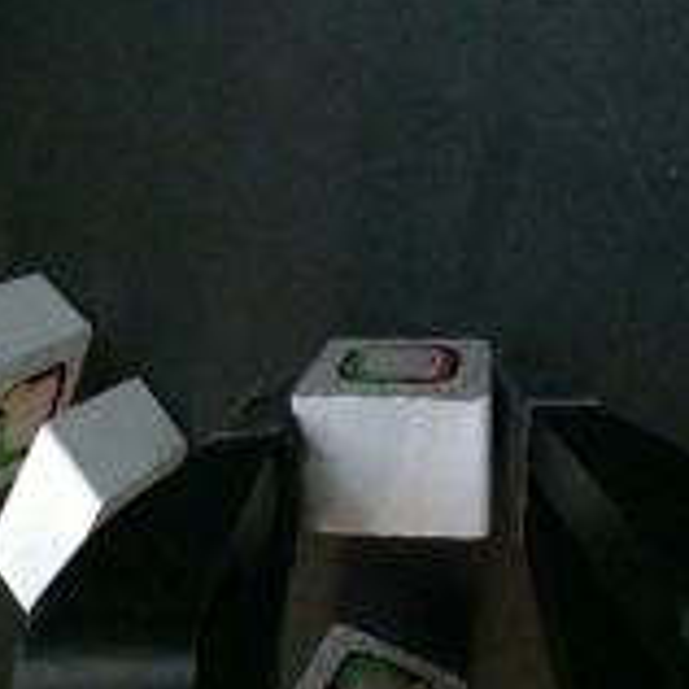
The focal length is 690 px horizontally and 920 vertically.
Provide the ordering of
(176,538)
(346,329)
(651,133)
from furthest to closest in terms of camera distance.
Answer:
(346,329)
(651,133)
(176,538)

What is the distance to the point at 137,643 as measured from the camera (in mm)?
72

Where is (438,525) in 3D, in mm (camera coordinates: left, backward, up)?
(-17, -124, -24)

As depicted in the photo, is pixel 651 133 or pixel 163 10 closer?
pixel 651 133

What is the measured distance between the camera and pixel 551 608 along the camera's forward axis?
11.3cm

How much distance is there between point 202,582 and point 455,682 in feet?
0.349

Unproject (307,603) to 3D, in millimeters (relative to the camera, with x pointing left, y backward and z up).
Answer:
(10, -183, -51)

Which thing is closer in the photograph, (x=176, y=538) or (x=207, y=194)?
(x=176, y=538)

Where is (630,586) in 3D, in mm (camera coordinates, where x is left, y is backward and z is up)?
(-35, -83, -22)

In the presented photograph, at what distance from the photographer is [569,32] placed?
5.35 inches

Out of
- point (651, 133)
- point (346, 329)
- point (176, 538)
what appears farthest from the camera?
point (346, 329)

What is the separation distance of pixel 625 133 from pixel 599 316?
0.029 m

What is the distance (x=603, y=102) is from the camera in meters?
0.135

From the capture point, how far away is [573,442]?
0.342ft

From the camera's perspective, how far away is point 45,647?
2.84 inches

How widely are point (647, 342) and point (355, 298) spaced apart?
0.213 ft

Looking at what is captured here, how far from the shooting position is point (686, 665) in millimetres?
71

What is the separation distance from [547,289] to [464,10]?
48 millimetres

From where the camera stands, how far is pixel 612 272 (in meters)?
0.140

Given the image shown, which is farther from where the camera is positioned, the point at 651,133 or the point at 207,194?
the point at 207,194

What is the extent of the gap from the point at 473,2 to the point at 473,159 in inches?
0.97

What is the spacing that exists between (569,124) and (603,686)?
0.081m

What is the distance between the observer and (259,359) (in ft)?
0.578
